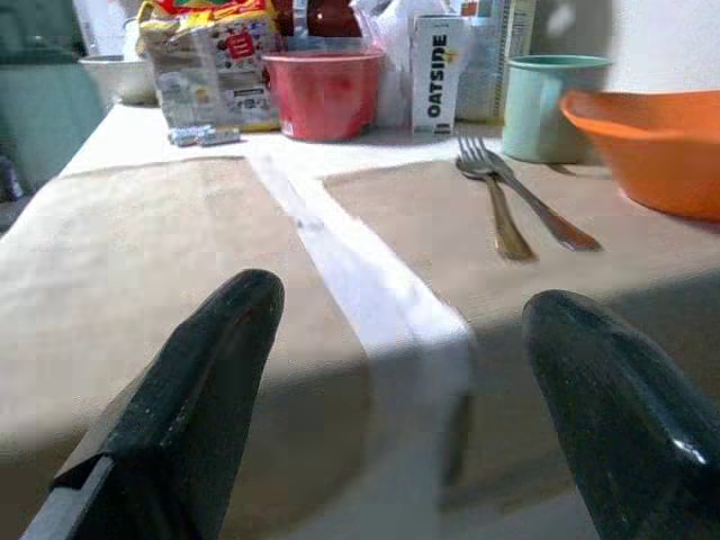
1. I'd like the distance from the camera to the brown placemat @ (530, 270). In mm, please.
239 millimeters
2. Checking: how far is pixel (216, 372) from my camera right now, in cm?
6.9 centimeters
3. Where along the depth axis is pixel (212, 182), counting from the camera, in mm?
373 millimeters
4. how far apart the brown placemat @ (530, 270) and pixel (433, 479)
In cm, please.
13.1 centimeters
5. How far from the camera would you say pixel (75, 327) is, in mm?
198 millimeters
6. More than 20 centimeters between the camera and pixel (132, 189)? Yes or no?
yes
